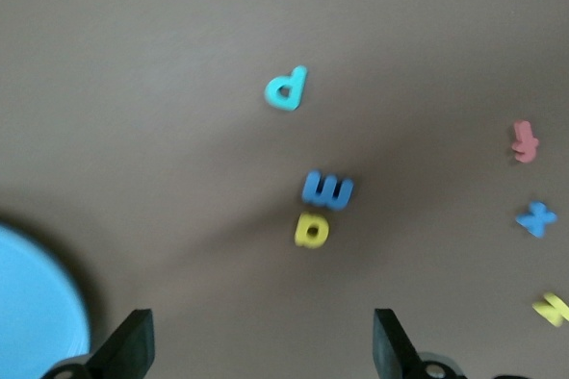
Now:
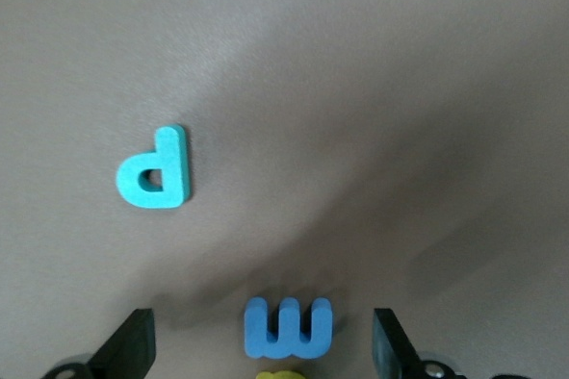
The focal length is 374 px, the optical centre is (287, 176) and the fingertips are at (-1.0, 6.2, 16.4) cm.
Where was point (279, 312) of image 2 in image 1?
[325, 181]
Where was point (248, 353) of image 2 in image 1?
[303, 199]
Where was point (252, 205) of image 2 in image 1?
[328, 120]
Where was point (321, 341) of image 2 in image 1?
[342, 202]
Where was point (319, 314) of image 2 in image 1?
[346, 185]
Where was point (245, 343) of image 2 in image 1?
[303, 193]
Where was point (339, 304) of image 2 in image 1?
[356, 185]
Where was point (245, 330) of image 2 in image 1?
[304, 186]
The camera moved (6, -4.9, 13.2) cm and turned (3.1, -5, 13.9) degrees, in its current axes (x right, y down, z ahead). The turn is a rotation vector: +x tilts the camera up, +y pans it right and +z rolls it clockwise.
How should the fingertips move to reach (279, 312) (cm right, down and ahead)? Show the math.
Match in image 1: (325, 181)
Lens distortion: small
With the camera's turn undone = (325, 181) rotated by (-3.1, 5, -13.9) degrees = (361, 188)
Disparity in y = 188 - 312 = -124 px
Pixels from centre = 188 - 176 = 12 px
Depth = (focal length × move down - pixels from centre × move ahead) / disparity = (374 × (-4.9) - 12 × 13.2) / (-124) = (-1832.6 - 158.4) / (-124) = -1991 / (-124) = 16.1 cm
Right of the camera = (x - centre x) × depth / focal length = (279 - 287) × 16.1 / 374 = -0.3 cm
Down from the camera = (y - centre y) × depth / focal length = (312 - 176) × 16.1 / 374 = 5.9 cm
Offset = (right, down, depth) - fingertips = (-0.3, 5.9, 16.1) - (-1.0, 6.2, 16.4) = (0.7, -0.3, -0.3) cm
Would the fingertips close on that exact spot? yes
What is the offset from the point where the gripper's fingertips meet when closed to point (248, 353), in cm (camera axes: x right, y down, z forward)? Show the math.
Match in image 1: (303, 199)
Lens distortion: small
With the camera's turn undone = (303, 199) rotated by (-3.1, 5, -13.9) degrees = (343, 211)
Disparity in y = 211 - 353 = -142 px
Pixels from centre = 211 - 176 = 35 px
Depth = (focal length × move down - pixels from centre × move ahead) / disparity = (374 × (-4.9) - 35 × 13.2) / (-142) = (-1832.6 - 462) / (-142) = -2294.6 / (-142) = 16.2 cm
Right of the camera = (x - centre x) × depth / focal length = (248 - 287) × 16.2 / 374 = -1.7 cm
Down from the camera = (y - centre y) × depth / focal length = (353 - 176) × 16.2 / 374 = 7.7 cm
Offset = (right, down, depth) - fingertips = (-1.7, 7.7, 16.2) - (-1.0, 6.2, 16.4) = (-0.7, 1.5, -0.2) cm
Would the fingertips close on that exact spot? maybe
